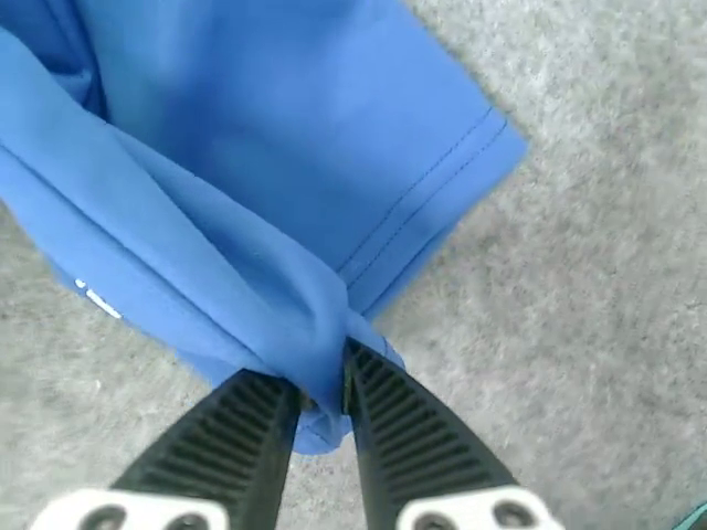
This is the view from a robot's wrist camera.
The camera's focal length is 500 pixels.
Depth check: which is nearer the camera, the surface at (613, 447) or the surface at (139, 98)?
The surface at (139, 98) sits closer.
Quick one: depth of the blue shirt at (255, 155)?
Depth: 16.7 centimeters.
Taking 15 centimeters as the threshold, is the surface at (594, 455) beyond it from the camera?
Yes.
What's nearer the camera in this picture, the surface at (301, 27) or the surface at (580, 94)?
That would be the surface at (301, 27).
